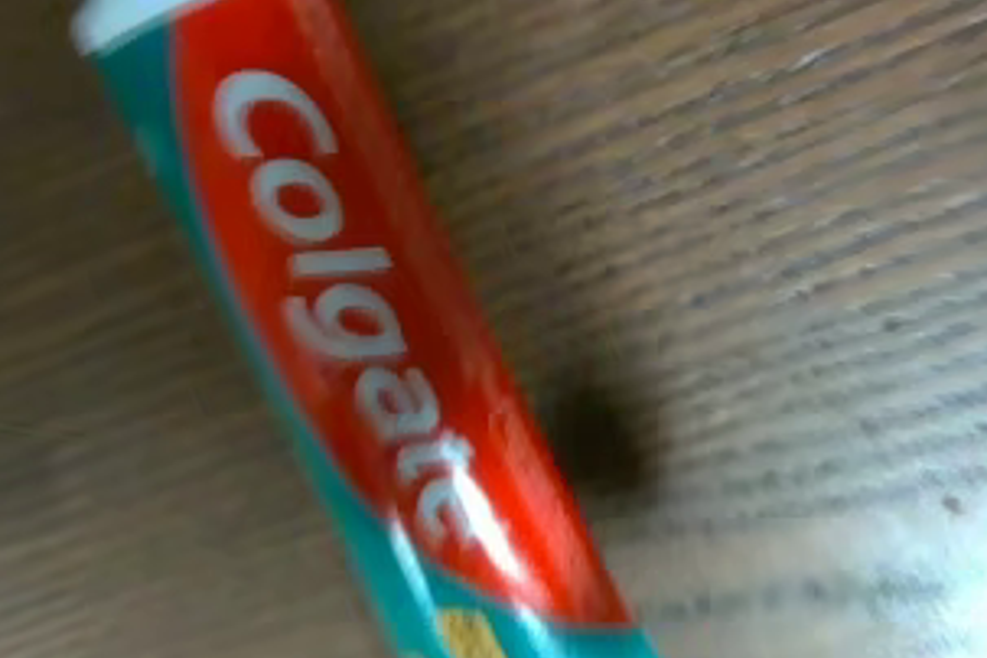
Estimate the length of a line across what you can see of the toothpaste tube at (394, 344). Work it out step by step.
True span ≈ 2.1 cm
Edge pixels: (278, 403), (470, 307)
Span in pixels = sqrt((470 - 278)^2 + (403 - 307)^2) = 215 px
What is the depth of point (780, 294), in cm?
11.8
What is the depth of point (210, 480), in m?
0.123
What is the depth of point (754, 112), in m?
0.113
